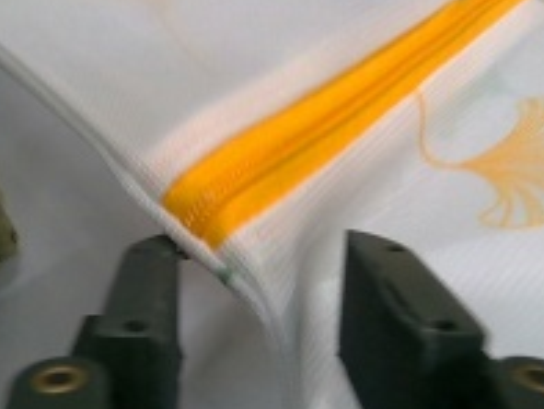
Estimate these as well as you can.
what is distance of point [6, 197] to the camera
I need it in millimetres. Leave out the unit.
138
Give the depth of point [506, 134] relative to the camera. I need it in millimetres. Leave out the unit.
177
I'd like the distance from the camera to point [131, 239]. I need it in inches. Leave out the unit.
5.5
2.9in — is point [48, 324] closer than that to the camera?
No.
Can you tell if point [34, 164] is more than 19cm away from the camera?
No.
